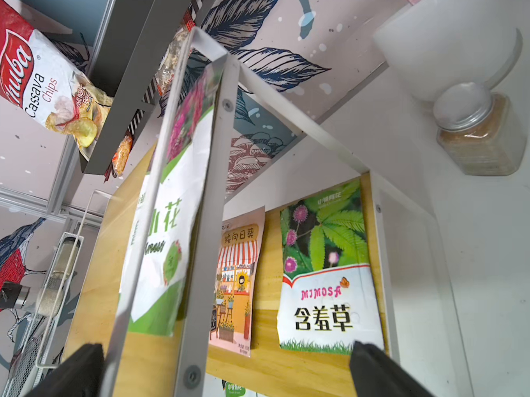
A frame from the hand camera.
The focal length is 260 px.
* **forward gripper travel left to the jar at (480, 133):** 0.191 m
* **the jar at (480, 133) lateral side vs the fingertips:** right
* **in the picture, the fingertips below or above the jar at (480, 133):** below
